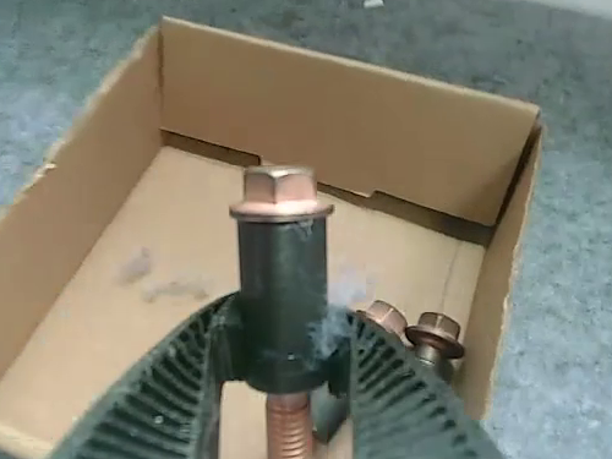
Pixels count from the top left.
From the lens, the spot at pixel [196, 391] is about 0.096 m away.
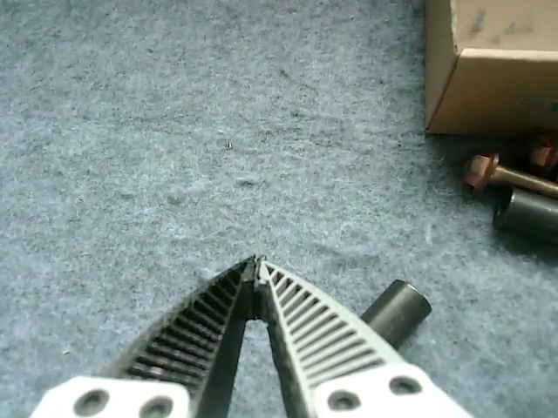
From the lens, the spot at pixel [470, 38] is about 0.208 m away.
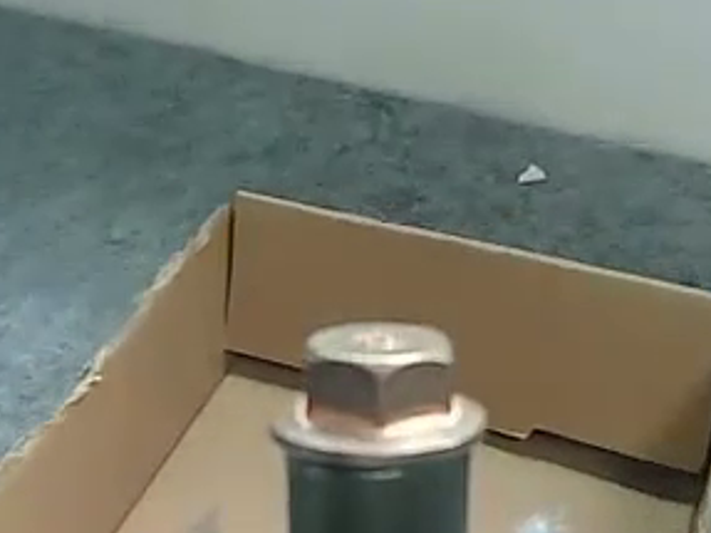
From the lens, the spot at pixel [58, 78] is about 0.493 m away.
